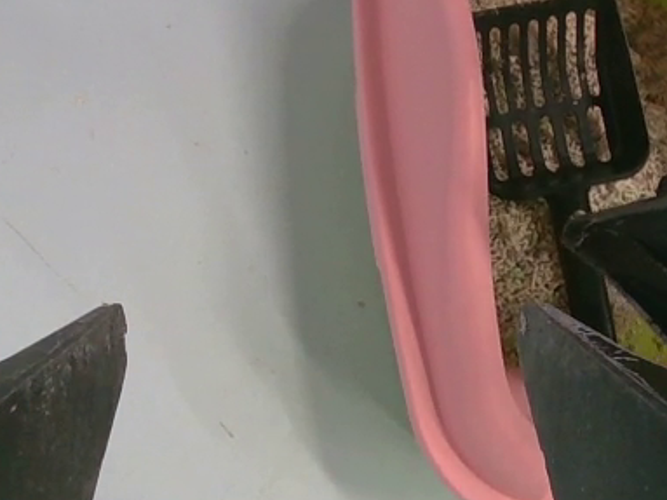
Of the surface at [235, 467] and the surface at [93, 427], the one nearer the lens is the surface at [93, 427].
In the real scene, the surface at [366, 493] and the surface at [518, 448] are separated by 11.0 centimeters, point to point.
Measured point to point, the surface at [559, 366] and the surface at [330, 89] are 35.0 centimeters apart.
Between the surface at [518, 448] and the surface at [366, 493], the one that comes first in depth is the surface at [518, 448].
